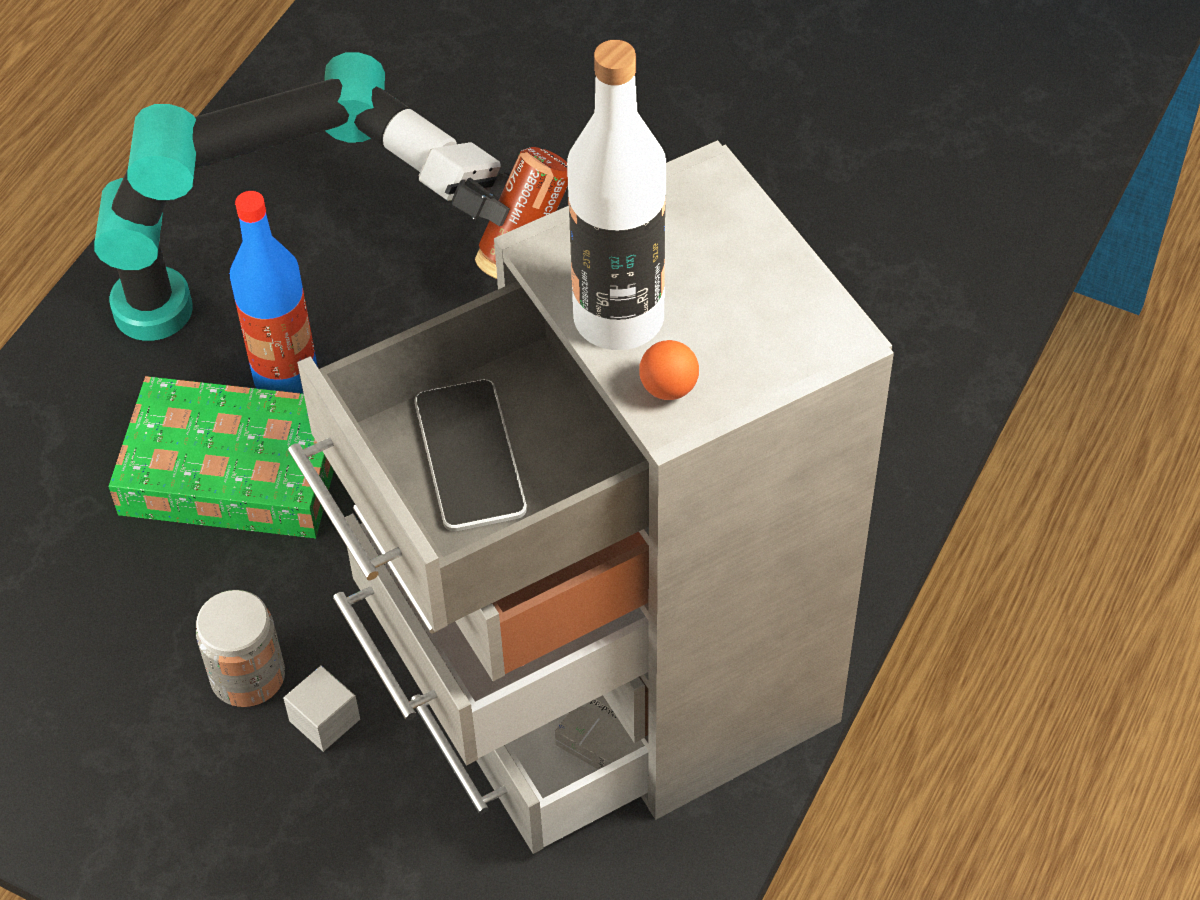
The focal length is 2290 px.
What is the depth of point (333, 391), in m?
1.92
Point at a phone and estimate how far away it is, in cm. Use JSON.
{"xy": [470, 455], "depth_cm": 197.1}
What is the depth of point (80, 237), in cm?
366.6
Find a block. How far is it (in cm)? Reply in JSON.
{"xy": [322, 708], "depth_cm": 235.4}
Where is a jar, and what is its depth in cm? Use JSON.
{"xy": [240, 648], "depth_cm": 232.4}
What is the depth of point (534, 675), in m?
2.04
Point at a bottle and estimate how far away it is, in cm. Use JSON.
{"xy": [269, 301], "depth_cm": 250.7}
